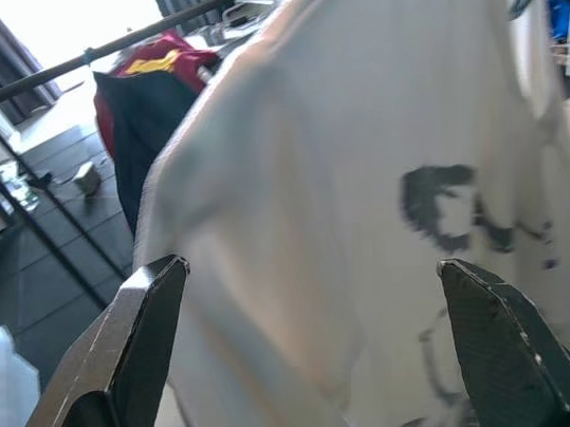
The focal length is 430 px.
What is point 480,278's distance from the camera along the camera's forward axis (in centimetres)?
9.4

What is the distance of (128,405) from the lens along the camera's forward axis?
7.1 cm

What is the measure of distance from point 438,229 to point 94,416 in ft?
0.732

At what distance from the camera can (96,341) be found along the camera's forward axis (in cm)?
7.4

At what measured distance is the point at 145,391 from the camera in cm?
7.8

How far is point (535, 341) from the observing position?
0.074 meters

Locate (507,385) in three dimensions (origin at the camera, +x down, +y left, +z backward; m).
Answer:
(0.032, -0.041, -0.078)

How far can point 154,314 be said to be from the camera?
8.5 cm

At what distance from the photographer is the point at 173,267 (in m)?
0.102

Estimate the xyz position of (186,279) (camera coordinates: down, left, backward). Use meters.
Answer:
(0.018, 0.026, -0.114)

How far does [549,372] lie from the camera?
0.069 metres

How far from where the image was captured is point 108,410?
0.066m

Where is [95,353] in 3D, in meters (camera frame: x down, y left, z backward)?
(0.024, 0.032, -0.072)

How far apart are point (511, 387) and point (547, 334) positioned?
0.039 ft

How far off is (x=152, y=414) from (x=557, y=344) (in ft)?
0.247
